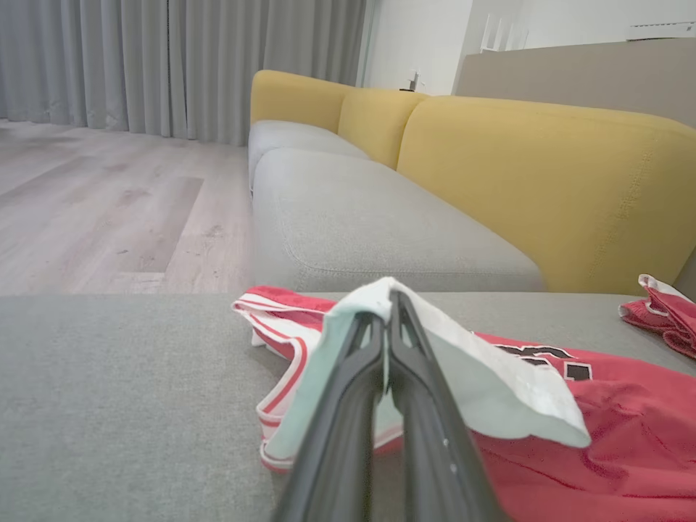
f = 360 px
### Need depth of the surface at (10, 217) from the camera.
about 1.332 metres

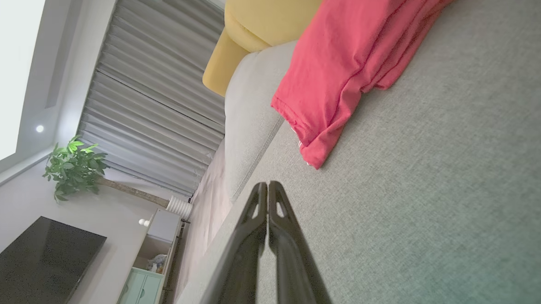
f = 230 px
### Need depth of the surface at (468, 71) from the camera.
about 0.150 metres

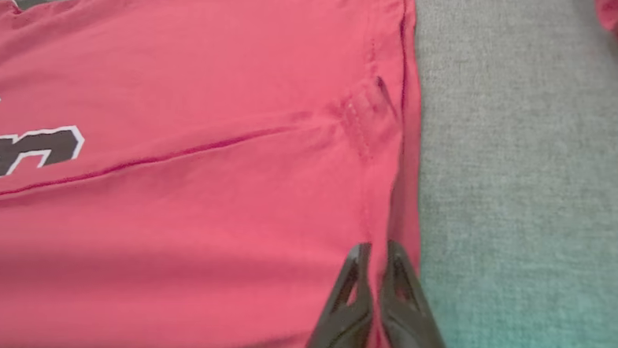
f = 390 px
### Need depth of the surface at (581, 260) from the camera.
about 0.096 metres

